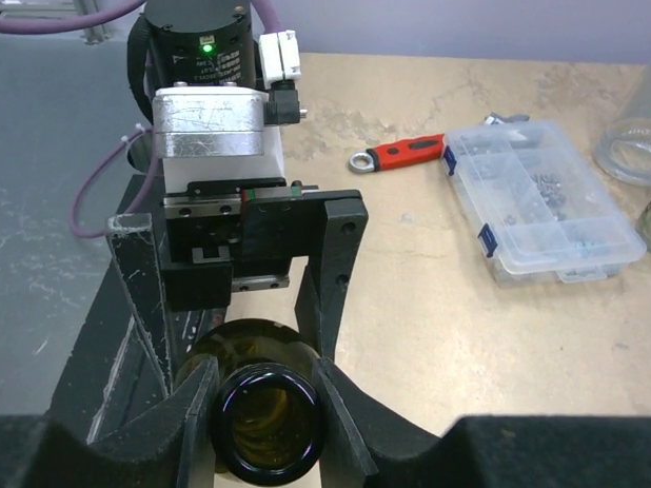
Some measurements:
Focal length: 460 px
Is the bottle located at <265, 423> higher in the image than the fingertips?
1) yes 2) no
2
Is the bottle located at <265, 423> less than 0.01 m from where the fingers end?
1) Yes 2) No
2
